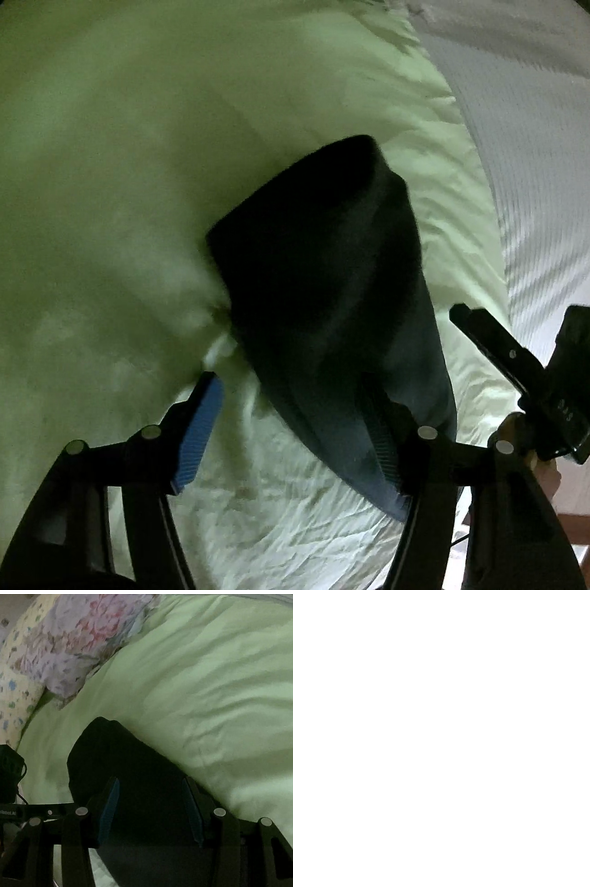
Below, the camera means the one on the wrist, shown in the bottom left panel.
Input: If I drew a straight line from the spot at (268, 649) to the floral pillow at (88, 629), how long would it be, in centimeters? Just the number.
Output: 34.8
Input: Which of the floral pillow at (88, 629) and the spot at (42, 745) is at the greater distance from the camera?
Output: spot at (42, 745)
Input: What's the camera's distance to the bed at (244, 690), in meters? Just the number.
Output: 0.149
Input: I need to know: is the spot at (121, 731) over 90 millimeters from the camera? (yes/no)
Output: yes
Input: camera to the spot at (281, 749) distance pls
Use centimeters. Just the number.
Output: 11.5
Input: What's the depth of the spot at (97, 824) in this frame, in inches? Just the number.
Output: 2.9
